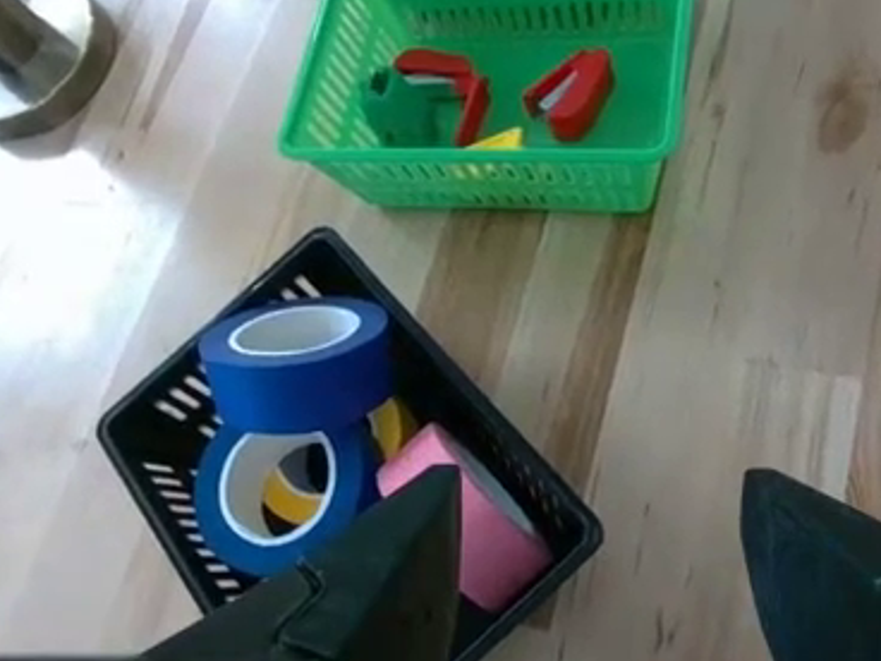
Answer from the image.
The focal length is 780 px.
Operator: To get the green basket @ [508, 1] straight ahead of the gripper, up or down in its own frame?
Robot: Go up.
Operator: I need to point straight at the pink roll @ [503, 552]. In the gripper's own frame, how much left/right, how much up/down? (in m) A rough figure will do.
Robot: Shift 0.02 m left and 0.07 m down.
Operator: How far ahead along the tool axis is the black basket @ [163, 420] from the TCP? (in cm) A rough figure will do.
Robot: Approx. 17 cm.
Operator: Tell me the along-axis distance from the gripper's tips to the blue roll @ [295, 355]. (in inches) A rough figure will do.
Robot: 6 in ahead.
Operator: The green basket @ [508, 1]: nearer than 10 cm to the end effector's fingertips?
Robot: No
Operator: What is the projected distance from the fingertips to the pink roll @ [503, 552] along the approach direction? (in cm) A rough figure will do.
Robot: The pink roll @ [503, 552] is 11 cm ahead.
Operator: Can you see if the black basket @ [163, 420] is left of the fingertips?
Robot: Yes
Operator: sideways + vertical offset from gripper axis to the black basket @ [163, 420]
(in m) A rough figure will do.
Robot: It's 0.15 m left and 0.06 m down.
